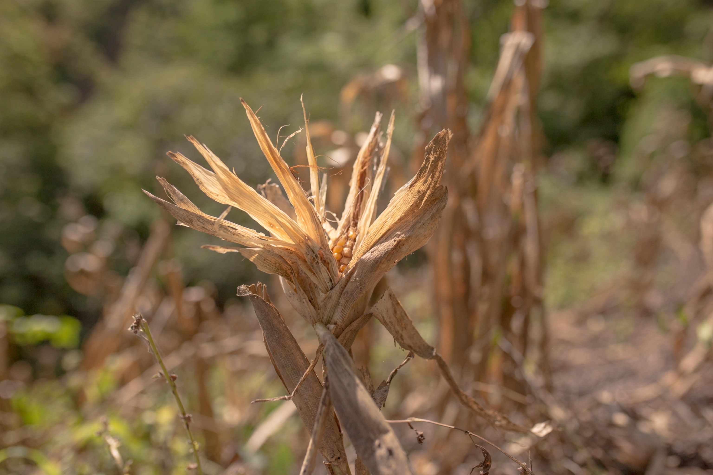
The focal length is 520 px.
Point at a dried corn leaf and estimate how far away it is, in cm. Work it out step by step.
Position in the image: (396, 231)
Edge pixels: (335, 332), (449, 133)
Size in pixels = sqrt((449 - 335)^2 + (332 - 133)^2) = 229 px
Actual size ≈ 17.5 cm
Depth = focal length * actual size / size in pixels = 520 * 17.5 / 229 = 39.7 cm
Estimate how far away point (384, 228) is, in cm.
40.9
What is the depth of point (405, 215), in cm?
40.1
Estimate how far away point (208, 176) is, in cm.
40.4
